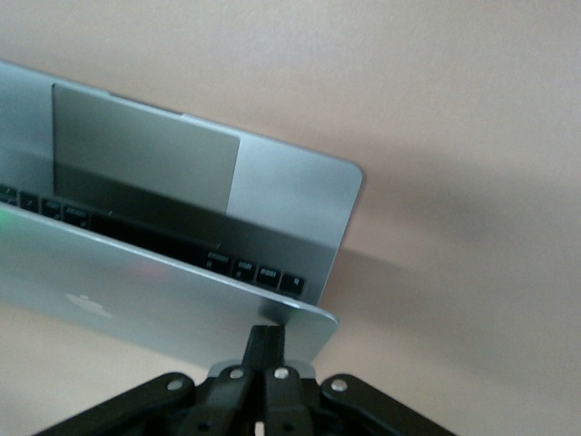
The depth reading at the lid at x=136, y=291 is 19 centimeters.
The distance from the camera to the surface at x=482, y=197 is 23 centimeters.
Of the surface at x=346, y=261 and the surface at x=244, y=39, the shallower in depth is the surface at x=244, y=39.
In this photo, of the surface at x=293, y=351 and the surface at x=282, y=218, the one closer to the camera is the surface at x=293, y=351.
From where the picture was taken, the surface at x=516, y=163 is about 22 centimeters away.
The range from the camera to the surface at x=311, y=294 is 27 centimeters.
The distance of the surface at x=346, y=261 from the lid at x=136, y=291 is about 14 centimeters.
